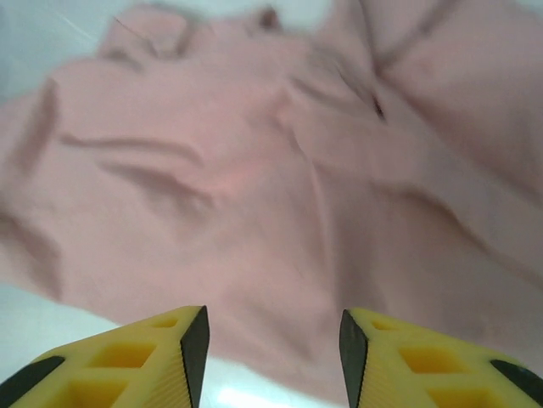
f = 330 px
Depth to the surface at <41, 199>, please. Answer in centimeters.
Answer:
Estimated at 27.2 cm.
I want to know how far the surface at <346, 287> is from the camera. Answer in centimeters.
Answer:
Close to 16.5 cm.
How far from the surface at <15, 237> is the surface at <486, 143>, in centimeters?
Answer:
Around 34.6 cm.
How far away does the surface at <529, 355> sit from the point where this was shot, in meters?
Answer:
The depth is 0.149 m.
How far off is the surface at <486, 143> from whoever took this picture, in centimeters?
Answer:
I'd estimate 17.0 cm.
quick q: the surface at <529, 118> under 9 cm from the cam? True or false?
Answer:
false
